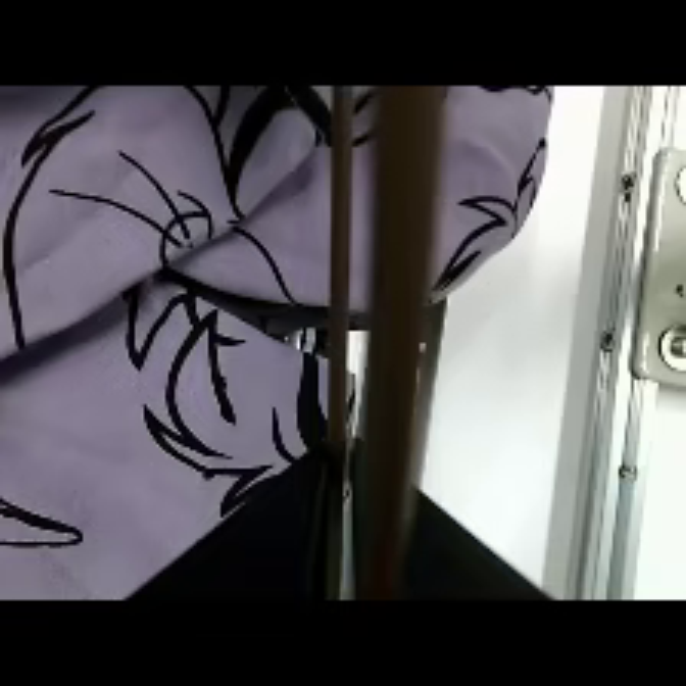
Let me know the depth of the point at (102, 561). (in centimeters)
Approximately 21.6 centimetres.
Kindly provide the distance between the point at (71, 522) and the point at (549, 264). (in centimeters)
Best guess: 21.6 centimetres.
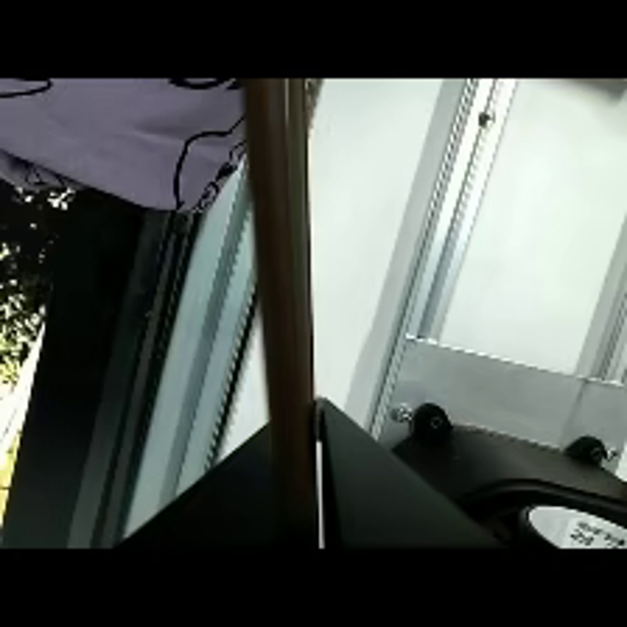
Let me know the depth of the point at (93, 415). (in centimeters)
Approximately 35.1 centimetres.
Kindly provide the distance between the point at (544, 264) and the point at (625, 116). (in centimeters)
Best guess: 9.1 centimetres.
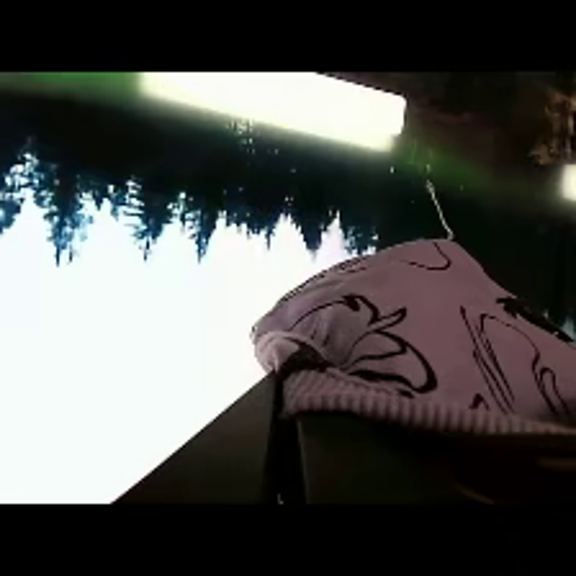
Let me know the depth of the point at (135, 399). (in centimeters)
Approximately 33.5 centimetres.
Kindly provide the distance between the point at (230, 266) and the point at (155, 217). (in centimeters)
Best guess: 5.0 centimetres.
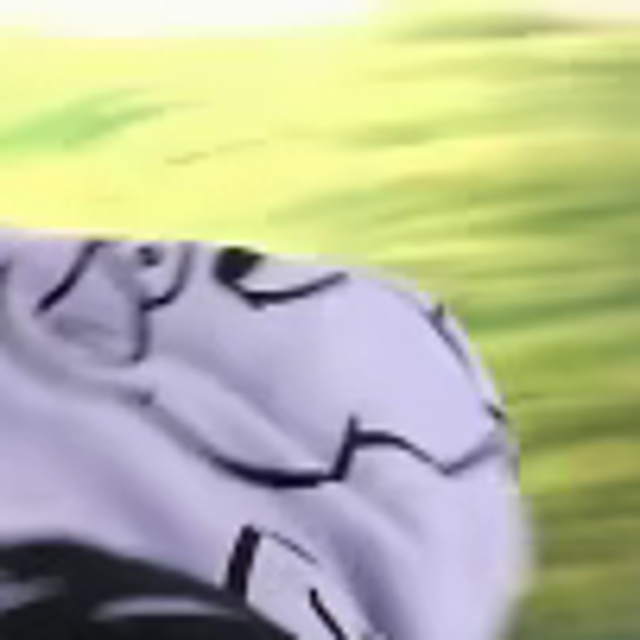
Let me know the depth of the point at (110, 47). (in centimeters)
Approximately 32.4 centimetres.
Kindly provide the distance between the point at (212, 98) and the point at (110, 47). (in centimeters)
Best guess: 2.5 centimetres.
